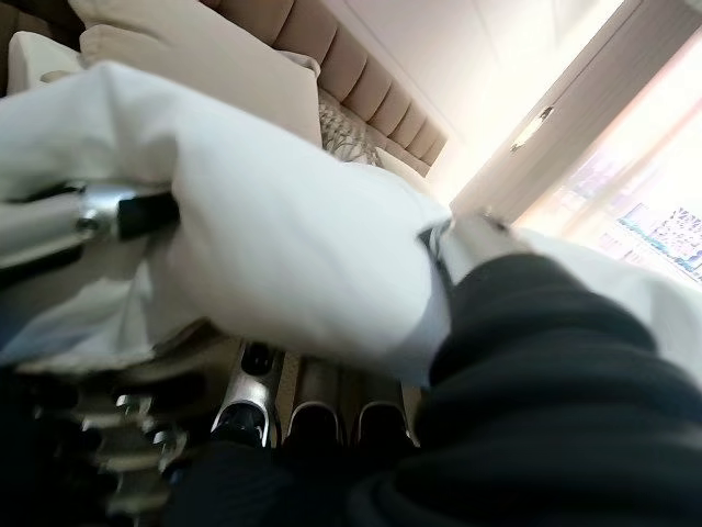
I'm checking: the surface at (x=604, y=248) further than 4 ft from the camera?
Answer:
Yes
